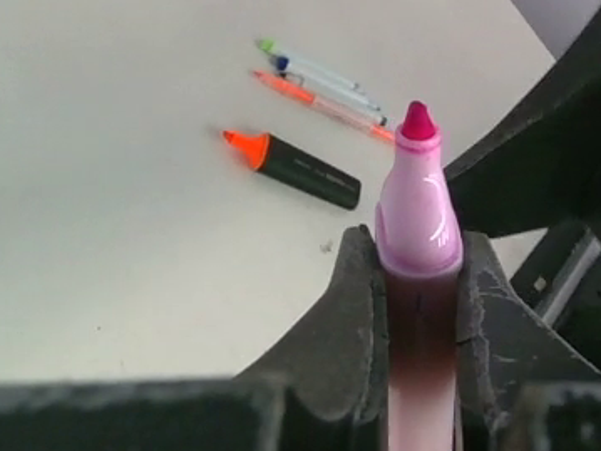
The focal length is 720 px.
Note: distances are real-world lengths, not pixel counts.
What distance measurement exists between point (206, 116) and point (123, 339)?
0.483 ft

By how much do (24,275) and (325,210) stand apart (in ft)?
0.599

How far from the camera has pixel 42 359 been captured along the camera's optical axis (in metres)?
0.364

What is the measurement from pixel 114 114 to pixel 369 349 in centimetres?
36.7

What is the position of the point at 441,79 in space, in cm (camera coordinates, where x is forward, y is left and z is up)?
(59.4, -11.9, 12.3)

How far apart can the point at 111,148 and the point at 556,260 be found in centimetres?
35.7

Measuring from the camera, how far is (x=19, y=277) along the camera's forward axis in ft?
1.225

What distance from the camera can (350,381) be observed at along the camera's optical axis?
0.253ft

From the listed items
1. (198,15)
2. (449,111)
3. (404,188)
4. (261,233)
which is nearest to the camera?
(404,188)

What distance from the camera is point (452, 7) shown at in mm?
645

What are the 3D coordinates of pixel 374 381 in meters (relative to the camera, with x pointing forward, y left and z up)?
(0.076, -0.008, -0.016)

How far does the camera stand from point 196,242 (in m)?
0.425

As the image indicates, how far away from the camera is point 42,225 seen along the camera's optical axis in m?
0.388

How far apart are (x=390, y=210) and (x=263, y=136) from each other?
1.142 ft

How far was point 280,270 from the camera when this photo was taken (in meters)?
0.445

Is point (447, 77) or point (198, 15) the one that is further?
point (447, 77)

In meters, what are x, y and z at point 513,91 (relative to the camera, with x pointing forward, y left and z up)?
(0.642, -0.198, 0.124)

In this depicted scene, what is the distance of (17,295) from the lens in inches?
14.57

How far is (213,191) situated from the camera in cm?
44.2

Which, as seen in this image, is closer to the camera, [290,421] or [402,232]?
[290,421]

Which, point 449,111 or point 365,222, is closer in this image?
point 365,222

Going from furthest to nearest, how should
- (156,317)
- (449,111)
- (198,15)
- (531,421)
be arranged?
(449,111), (198,15), (156,317), (531,421)

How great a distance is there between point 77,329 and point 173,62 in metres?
0.176
